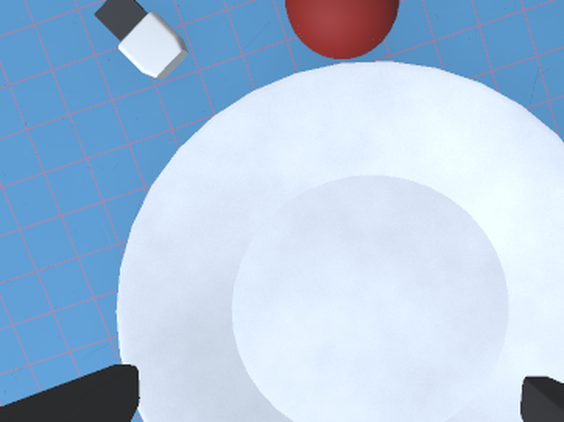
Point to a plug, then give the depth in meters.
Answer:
(142,35), 0.254 meters

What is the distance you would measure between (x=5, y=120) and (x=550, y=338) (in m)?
0.29

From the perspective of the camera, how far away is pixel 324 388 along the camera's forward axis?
11.01 inches

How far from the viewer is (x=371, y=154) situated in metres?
0.26

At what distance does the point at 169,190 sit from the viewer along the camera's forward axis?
25.9 cm

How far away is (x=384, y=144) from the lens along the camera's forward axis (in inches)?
10.11

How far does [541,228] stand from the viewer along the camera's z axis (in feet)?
0.83

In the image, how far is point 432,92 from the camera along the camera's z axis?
243 mm

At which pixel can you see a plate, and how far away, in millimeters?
(368, 282), 271 millimeters

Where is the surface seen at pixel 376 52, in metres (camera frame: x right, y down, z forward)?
(0.046, -0.076, 0.261)

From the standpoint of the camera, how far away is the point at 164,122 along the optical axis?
0.898 ft

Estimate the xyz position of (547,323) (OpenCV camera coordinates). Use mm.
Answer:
(131, 55, 260)

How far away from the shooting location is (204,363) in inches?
10.93
